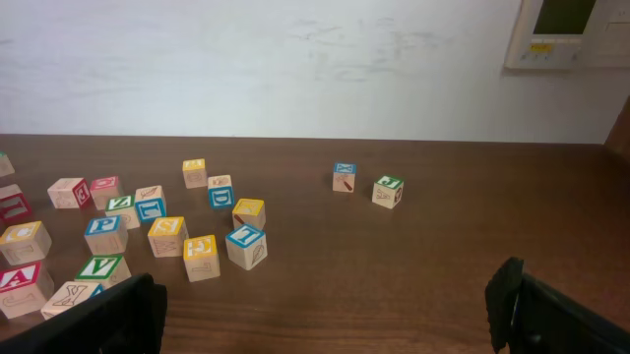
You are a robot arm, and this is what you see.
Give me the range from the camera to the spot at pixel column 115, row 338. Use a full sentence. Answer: The spot at pixel column 115, row 338 sits 73 mm from the camera.
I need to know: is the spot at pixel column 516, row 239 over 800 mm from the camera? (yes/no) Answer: No.
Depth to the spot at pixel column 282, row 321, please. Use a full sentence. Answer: The camera is separated from the spot at pixel column 282, row 321 by 280 mm.
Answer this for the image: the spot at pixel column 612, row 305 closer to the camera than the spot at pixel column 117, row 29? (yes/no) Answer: Yes.
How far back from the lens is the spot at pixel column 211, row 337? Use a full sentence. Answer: In this image, the depth of the spot at pixel column 211, row 337 is roughly 265 mm.
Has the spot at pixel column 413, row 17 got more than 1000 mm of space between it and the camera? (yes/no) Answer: No.
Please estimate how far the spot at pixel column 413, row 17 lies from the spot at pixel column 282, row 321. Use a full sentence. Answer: The direct distance between the spot at pixel column 413, row 17 and the spot at pixel column 282, row 321 works out to 503 mm.
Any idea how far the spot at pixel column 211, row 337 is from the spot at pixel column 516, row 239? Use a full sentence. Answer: The real-world distance between the spot at pixel column 211, row 337 and the spot at pixel column 516, row 239 is approximately 350 mm.
